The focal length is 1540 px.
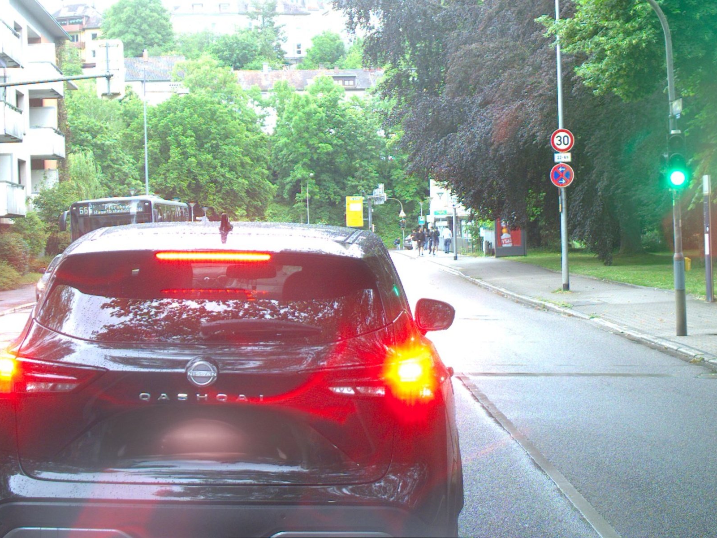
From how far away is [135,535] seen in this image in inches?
201

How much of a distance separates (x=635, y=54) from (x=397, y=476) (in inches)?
1092

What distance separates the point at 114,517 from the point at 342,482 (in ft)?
2.55

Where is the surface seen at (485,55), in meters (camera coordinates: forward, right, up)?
(48.85, 4.03, 6.75)

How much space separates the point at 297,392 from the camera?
5.11 meters

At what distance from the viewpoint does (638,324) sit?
26.3 meters

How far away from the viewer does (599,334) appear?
24860 millimetres

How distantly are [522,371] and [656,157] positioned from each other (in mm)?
34637

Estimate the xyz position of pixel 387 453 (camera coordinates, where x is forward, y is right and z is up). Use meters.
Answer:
(5.18, 0.10, -0.62)

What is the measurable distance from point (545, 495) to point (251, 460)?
14.9ft

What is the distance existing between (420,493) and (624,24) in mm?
27930

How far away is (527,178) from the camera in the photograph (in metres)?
57.3

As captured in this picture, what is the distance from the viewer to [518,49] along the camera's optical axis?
160ft

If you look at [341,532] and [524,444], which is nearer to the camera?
[341,532]

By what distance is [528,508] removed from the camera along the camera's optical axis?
9.02m

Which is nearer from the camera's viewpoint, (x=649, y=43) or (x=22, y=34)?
(x=649, y=43)

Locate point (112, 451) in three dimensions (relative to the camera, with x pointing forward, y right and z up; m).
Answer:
(5.11, -0.82, -0.60)

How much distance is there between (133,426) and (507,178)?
59.1 metres

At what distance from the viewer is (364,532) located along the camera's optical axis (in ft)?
16.8

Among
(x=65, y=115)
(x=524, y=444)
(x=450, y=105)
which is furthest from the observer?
(x=65, y=115)

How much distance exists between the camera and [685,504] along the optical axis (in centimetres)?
917

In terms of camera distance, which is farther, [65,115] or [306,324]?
[65,115]

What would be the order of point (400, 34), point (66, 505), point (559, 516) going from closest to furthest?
point (66, 505), point (559, 516), point (400, 34)
